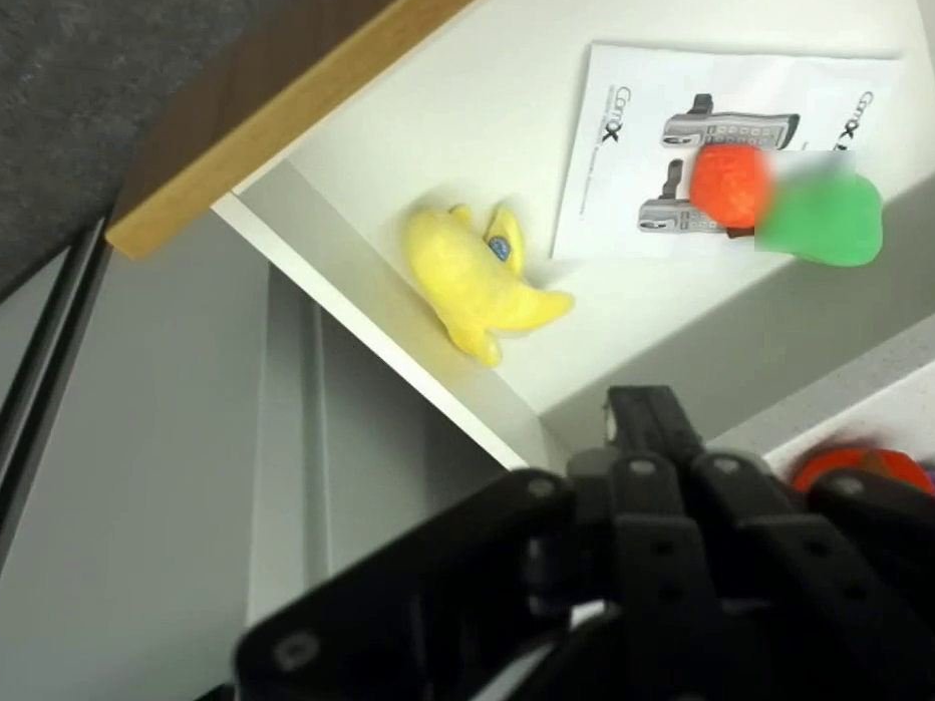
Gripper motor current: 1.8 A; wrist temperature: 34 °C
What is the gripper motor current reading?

1.8 A

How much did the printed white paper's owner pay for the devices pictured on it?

Can't tell from the photo.

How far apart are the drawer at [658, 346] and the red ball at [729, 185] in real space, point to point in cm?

15.7 centimetres

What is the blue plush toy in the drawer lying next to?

The plush toy is yellow, not blue, and it lies beside the drawer's side wall.

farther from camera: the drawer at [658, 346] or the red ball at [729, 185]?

the drawer

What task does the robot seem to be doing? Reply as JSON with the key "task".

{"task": "picking up or placing items in an open drawer"}

